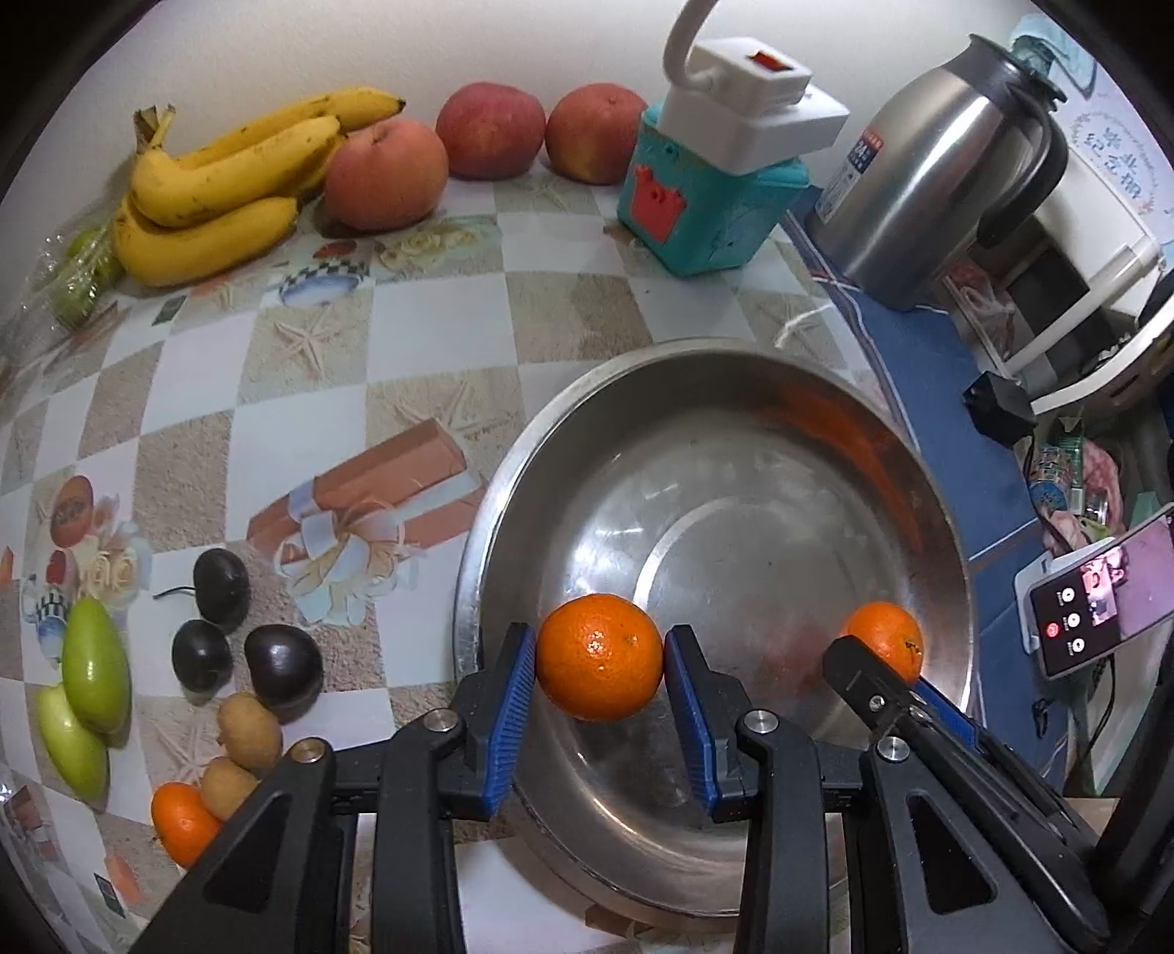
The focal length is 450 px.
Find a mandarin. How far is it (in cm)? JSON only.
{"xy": [601, 650], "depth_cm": 11.3}
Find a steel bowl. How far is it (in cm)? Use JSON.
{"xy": [719, 485], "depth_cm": 18.9}
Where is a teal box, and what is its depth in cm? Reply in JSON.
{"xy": [698, 216], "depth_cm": 18.9}
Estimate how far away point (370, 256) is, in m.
0.191
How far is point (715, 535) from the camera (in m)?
0.182
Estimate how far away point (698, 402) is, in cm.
18.3
